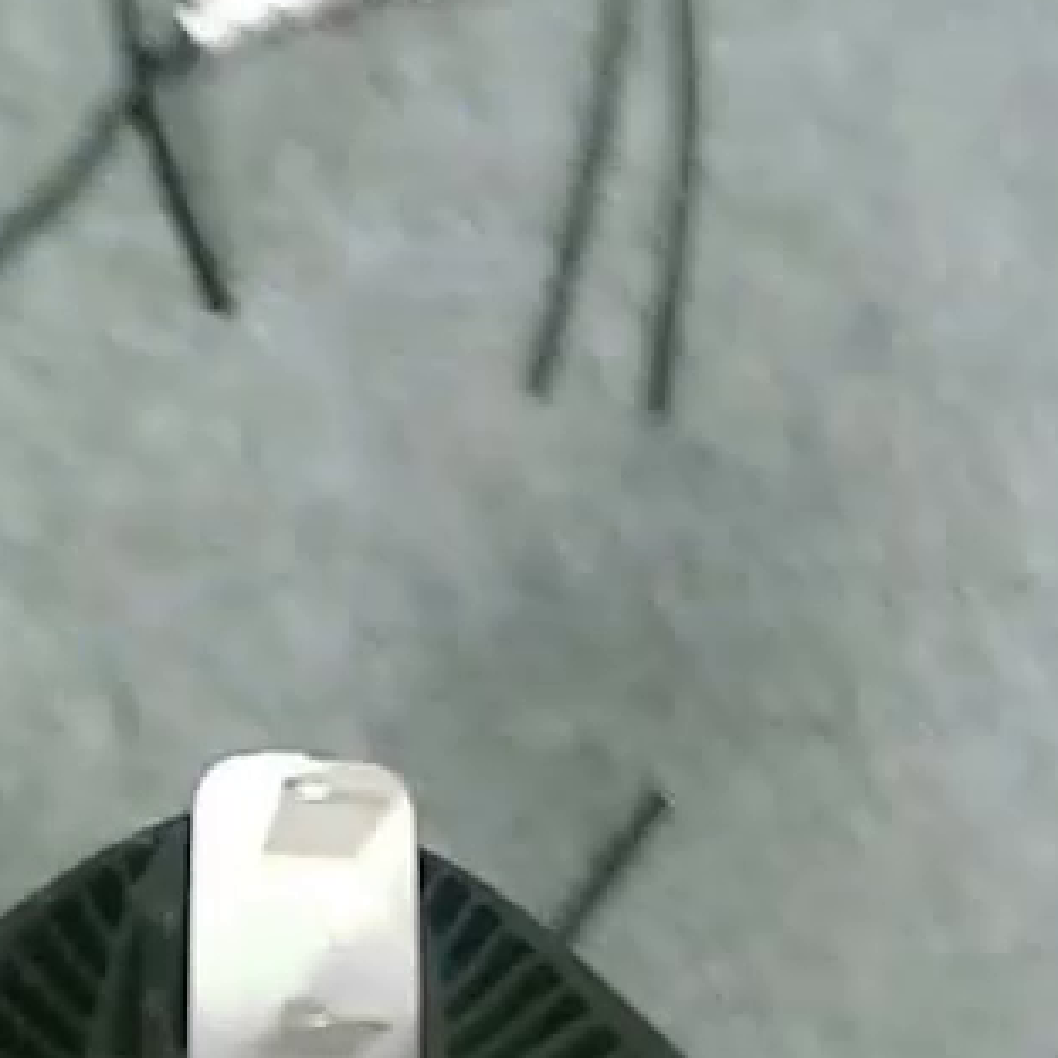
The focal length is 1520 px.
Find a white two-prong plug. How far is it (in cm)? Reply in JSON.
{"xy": [296, 998], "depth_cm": 11.7}
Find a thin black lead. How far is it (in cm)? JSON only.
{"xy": [618, 856], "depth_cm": 33.5}
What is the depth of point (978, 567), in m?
0.365
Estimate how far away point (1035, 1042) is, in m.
0.387
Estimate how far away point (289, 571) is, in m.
0.300
